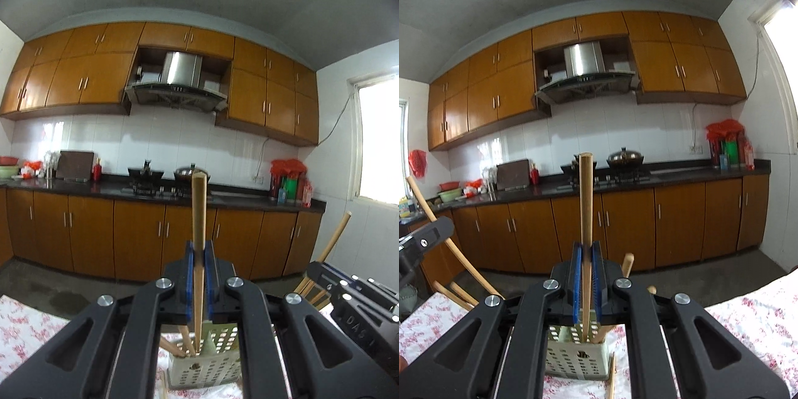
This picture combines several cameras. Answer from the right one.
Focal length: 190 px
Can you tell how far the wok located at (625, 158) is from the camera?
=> Approx. 138 cm
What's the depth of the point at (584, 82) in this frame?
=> Approx. 125 cm
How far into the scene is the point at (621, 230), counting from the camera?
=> Approx. 132 cm
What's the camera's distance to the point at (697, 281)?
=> Approx. 118 cm
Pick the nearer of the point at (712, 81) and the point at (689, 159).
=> The point at (712, 81)
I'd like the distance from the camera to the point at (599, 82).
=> Approx. 128 cm
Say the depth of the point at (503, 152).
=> Approx. 183 cm
